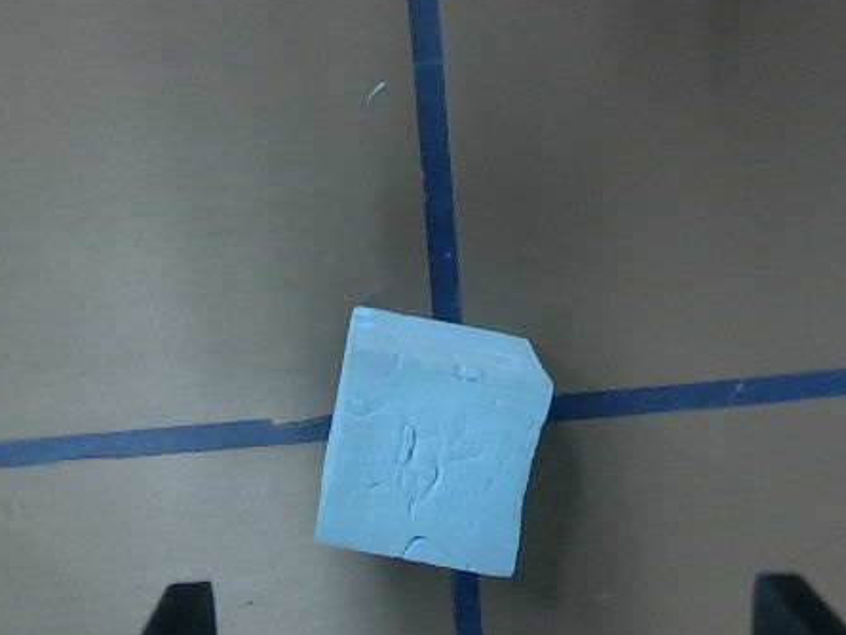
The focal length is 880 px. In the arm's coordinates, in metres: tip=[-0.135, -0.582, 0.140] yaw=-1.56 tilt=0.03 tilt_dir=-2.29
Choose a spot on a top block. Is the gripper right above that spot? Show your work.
Top block: pixel (440, 409)
Where the gripper would land: (448, 441)
Offset right in the picture ≈ -0.002 m
Offset up in the picture ≈ 0.009 m
Picture right, in the arm's axes = (cos(yaw), sin(yaw)) = (cos(-1.56), sin(-1.56)) = (0.011, -1.000)
Picture up, in the arm's axes = (-sin(yaw), cos(yaw)) = (1.000, 0.011)
Move = offset right × picture right + offset up × picture up = -0.002 × (0.011, -1.000) + 0.009 × (1.000, 0.011) = (0.009, 0.002) m
Goal = tip + move = (-0.135, -0.582) + (0.009, 0.002) = (-0.126, -0.580) m
Distance to move = √(0.009² + 0.002²) = 0.009 m
Lined up (within 0.02 m)? 0.009 < 0.02, so yes
